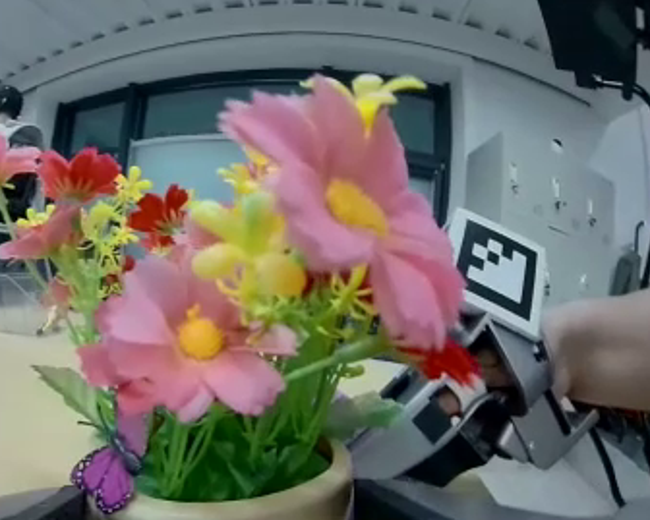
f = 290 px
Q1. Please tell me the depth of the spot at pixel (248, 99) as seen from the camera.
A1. 246.1 cm.

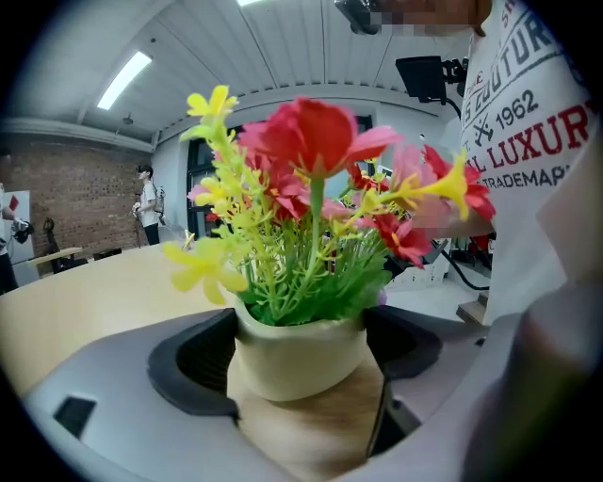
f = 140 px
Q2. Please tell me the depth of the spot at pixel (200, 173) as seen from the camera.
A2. 243.4 cm.

